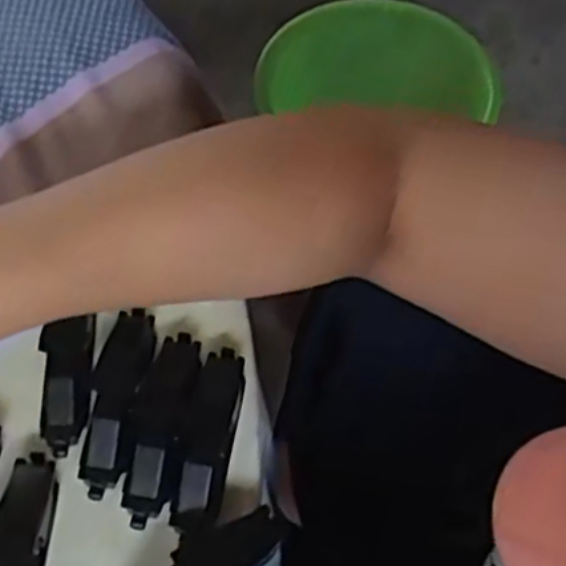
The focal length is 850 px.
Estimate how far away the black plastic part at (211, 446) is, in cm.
33.8
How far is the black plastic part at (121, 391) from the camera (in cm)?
34.7
